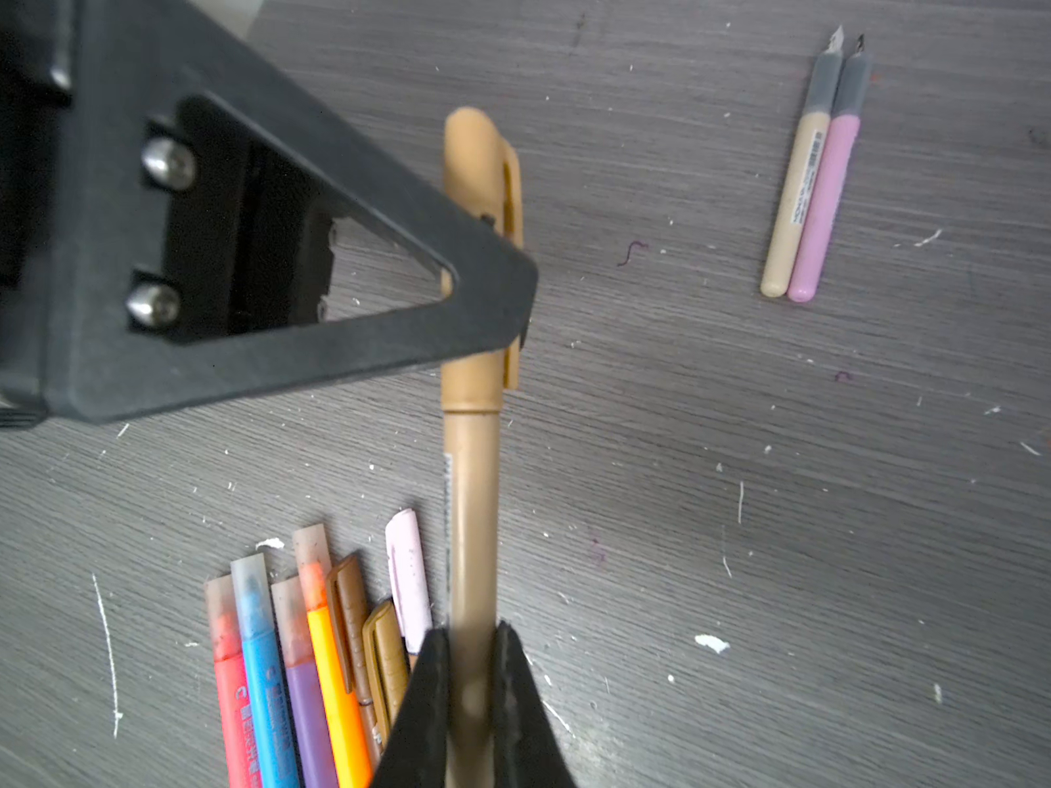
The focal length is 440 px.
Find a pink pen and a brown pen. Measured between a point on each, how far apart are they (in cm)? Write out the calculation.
Pink pen: pixel (846, 116), depth ~ 19.5 cm
Brown pen: pixel (347, 589), depth ~ 20.7 cm
Offset across the image ~ 30.1 cm
Depth offset = 20.7 - 19.5 = 1.2 cm
Distance = sqrt(offset across the image**2 + depth offset**2) = sqrt(30.1**2 + 1.2**2) = 30.1 cm
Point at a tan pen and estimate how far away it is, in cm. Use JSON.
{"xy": [482, 165], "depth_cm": 8.7}
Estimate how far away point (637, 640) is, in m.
0.193
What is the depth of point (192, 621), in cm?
23.2
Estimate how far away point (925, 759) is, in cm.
17.0
